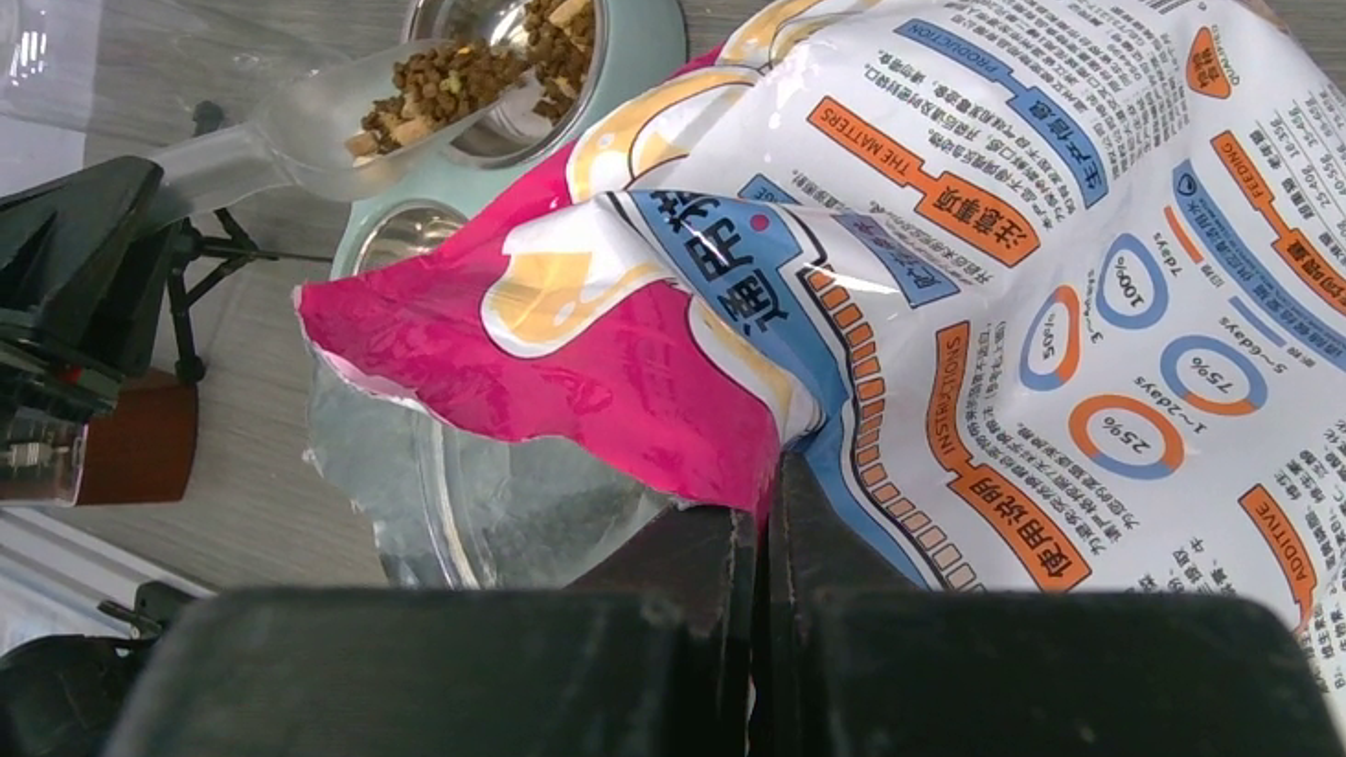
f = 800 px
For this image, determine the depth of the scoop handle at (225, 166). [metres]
0.338 metres
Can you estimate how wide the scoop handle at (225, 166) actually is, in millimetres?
30 millimetres
